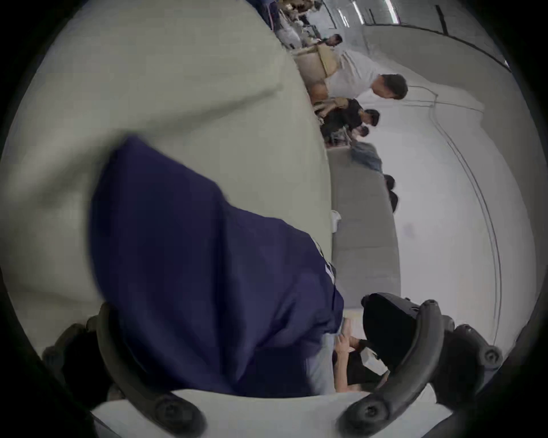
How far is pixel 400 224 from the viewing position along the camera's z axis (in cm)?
184.5

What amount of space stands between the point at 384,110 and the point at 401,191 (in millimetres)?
2164

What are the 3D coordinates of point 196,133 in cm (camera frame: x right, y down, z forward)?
(-6.8, -7.6, 11.9)

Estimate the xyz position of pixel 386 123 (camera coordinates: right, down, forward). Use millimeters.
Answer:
(2612, -2262, 2760)

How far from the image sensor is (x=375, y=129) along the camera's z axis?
2.84m

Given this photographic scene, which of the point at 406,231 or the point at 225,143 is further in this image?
the point at 406,231

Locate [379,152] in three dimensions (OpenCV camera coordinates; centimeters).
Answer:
(201.7, -128.1, 252.4)

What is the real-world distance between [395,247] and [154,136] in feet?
3.23

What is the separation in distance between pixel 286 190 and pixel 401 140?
12.244ft

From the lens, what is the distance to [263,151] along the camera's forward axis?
237mm

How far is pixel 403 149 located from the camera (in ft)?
7.63

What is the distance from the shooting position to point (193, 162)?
0.12m

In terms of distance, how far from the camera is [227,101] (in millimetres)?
154

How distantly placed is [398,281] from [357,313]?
0.26 meters

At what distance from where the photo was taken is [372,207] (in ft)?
2.79

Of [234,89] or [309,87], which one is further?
[309,87]

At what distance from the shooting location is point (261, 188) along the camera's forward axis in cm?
22.5

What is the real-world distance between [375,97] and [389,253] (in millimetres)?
3813

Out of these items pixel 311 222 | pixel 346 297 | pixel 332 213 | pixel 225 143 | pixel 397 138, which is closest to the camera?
pixel 225 143

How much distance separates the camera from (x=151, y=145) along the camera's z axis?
0.265 feet

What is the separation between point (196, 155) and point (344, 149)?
1.28 m

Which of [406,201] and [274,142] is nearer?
[274,142]

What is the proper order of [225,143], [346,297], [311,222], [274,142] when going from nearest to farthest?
[225,143]
[274,142]
[311,222]
[346,297]
